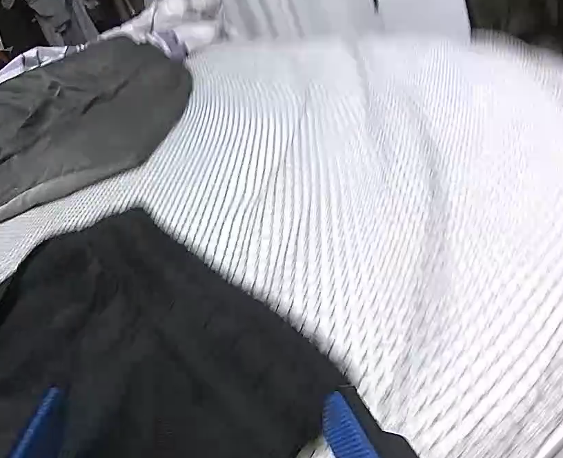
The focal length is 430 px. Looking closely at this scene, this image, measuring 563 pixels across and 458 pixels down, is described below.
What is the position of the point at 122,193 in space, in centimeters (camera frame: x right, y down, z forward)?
(-17.9, -4.3, 45.7)

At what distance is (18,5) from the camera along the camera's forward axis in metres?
2.277

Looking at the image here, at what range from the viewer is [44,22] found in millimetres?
2341

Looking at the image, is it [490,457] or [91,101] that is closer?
[490,457]

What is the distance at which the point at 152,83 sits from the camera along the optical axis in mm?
732

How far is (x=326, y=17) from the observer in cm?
158.7

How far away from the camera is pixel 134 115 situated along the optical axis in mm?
619

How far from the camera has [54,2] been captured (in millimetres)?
2281

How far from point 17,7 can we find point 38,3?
0.815 feet

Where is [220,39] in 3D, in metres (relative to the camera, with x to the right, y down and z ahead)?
(-0.146, -0.535, 1.094)

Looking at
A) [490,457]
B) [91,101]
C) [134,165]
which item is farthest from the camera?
[91,101]

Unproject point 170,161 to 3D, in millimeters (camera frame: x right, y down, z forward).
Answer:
(-124, -78, 470)

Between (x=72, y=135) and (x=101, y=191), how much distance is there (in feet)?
0.655

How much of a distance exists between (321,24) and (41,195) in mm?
1450

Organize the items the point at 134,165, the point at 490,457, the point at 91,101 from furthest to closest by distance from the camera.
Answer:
1. the point at 91,101
2. the point at 134,165
3. the point at 490,457

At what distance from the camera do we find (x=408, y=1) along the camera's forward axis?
1372mm

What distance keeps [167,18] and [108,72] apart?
0.473 metres

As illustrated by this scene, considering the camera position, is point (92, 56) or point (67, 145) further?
point (92, 56)

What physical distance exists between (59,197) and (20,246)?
0.089 metres

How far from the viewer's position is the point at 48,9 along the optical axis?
2275 mm

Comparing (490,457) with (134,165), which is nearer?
(490,457)

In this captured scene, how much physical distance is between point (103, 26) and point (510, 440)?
3267 mm

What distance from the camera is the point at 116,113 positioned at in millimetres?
637
